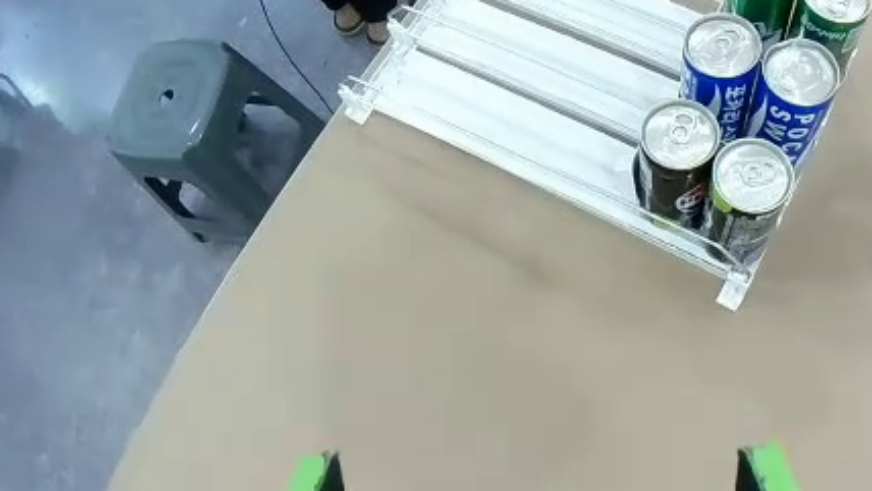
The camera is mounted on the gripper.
Operator: With the gripper fingers opening to 20 millimetres, is the black can @ (683, 133) narrow enough to fit between them? Return JSON.
Robot: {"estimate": false}
Operator: Find the green can @ (832, 11) in the image. Is the black can @ (683, 133) to the right or left of it? Return JSON.
Robot: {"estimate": "left"}
Operator: Judging by the image, which way, down or up, should the black can @ (683, 133) go to reach the blue-and-white can @ (724, 45)? Return JSON.
Robot: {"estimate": "up"}
Operator: To get the black can @ (683, 133) to the green can @ (832, 11), which way does it have to go in the frame: down or up? Return JSON.
Robot: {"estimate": "up"}
